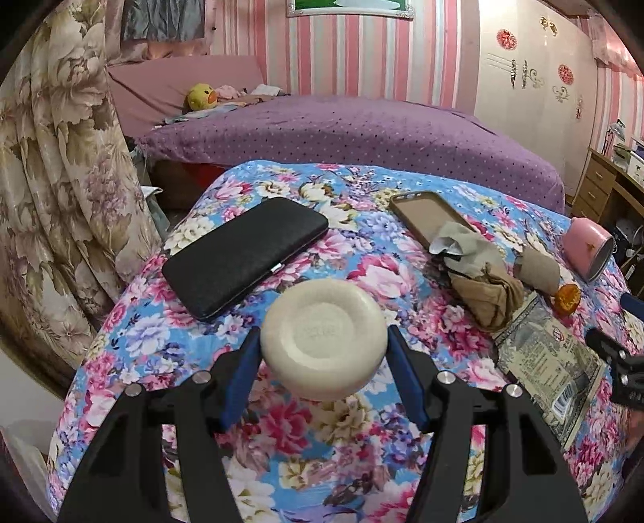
<question>From where this photo was taken, how far away is the soap @ [324, 346] in mm? Roughly is fine. Spell it out.</question>
<answer>One hundred two millimetres</answer>
<question>From the camera, how far is point [245, 416] in mm? Roughly is fine. Spell it out.</question>
<answer>One hundred nineteen millimetres</answer>
<question>How far do you reckon point [403, 334] is from the soap @ [324, 346] in mm? Roughly is fine. Spell it out.</question>
<answer>Eighty-one millimetres</answer>
